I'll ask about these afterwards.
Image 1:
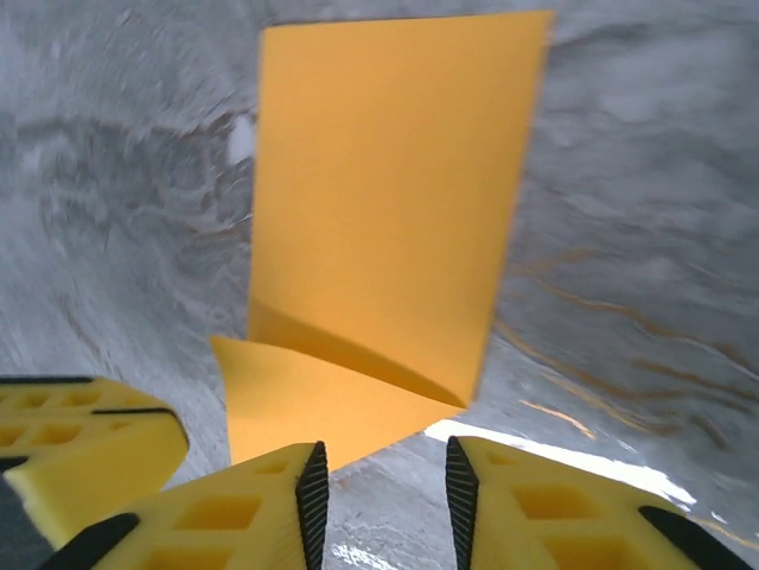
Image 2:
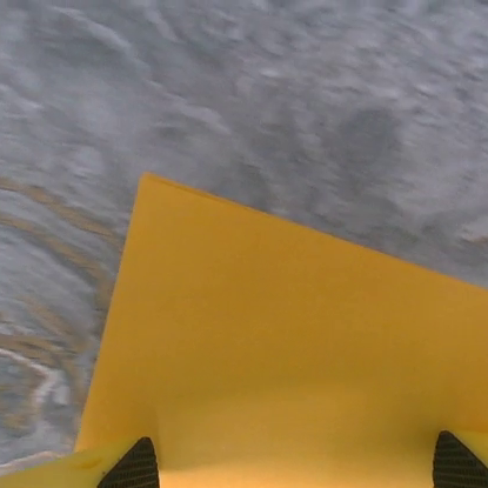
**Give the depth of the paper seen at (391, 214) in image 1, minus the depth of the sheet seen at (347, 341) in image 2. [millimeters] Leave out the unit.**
45

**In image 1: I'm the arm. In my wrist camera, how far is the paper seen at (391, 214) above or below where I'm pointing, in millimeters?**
33 up

